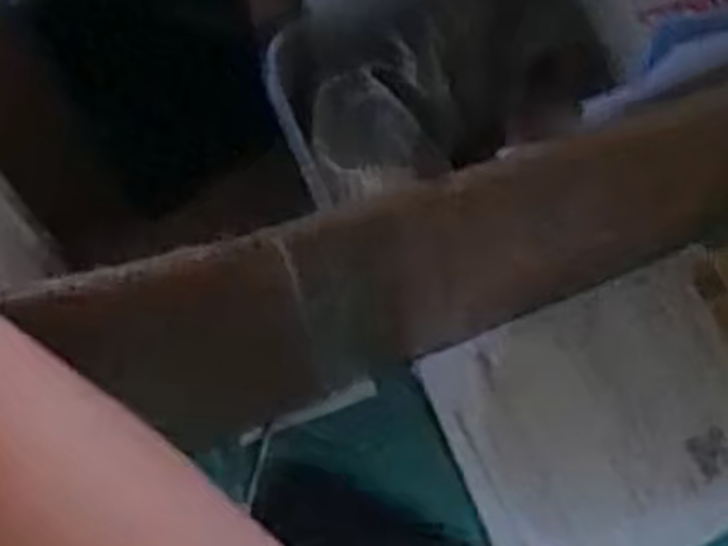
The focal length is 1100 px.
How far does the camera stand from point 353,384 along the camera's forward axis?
50.8 centimetres

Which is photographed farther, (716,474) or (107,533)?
(716,474)

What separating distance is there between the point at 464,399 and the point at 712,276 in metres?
0.131

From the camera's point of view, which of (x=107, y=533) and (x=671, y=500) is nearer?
(x=107, y=533)

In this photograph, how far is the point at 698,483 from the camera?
476 millimetres

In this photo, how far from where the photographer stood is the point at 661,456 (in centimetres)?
48.3

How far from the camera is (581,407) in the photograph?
19.42 inches

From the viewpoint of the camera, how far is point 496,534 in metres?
0.473

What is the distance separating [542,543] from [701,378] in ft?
0.337

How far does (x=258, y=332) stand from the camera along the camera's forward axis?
44.5cm

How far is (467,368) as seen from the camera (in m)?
0.503

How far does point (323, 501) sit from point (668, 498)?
0.147m

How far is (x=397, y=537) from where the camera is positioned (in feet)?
1.566

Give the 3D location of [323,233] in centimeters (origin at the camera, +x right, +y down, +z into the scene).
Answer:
(-1.3, -1.4, 38.0)

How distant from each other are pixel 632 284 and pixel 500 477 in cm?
11.2

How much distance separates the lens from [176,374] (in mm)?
474

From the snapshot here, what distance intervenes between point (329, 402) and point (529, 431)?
0.292 ft

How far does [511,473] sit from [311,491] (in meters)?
0.085

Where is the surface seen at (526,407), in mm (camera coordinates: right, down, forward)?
(72, 60, 495)

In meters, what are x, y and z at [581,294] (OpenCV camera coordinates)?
(0.102, 0.011, 0.514)
